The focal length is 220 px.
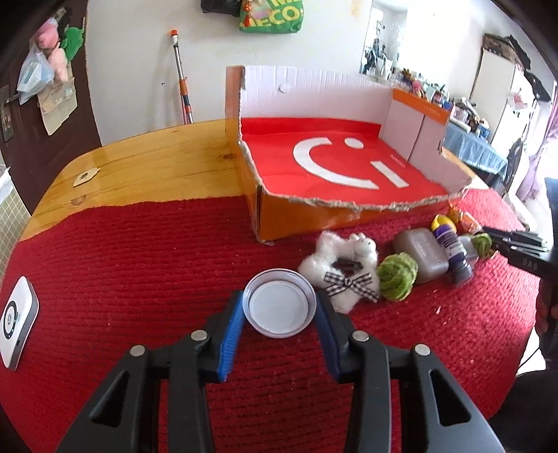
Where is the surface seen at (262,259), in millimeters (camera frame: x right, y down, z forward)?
(-12, 12, 152)

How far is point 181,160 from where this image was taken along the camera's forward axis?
0.243 m

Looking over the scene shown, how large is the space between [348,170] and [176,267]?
207 mm

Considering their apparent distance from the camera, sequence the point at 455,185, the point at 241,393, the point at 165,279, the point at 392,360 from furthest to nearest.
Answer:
the point at 455,185
the point at 165,279
the point at 241,393
the point at 392,360

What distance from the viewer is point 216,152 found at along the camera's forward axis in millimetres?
254

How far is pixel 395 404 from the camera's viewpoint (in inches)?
3.61

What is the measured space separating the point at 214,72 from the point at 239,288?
1.272 m

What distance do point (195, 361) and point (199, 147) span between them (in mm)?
278

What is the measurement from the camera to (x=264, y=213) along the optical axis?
0.129 m

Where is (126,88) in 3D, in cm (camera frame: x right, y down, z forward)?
(-79.2, -79.3, 67.6)

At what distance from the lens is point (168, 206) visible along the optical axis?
7.17 inches

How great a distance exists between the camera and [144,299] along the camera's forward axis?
124 mm

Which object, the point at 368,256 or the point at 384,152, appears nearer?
the point at 368,256

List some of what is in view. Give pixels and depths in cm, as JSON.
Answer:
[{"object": "grey bottle", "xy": [422, 254], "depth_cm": 14.8}, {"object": "open orange cardboard tray", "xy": [314, 216], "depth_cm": 14.5}, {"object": "round white lid", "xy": [279, 308], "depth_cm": 11.5}, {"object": "white plush", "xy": [335, 258], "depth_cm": 14.9}]

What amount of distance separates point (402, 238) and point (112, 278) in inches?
9.39

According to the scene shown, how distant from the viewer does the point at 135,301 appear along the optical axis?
0.399ft

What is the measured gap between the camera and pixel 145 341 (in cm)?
10.6

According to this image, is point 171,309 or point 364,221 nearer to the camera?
point 171,309
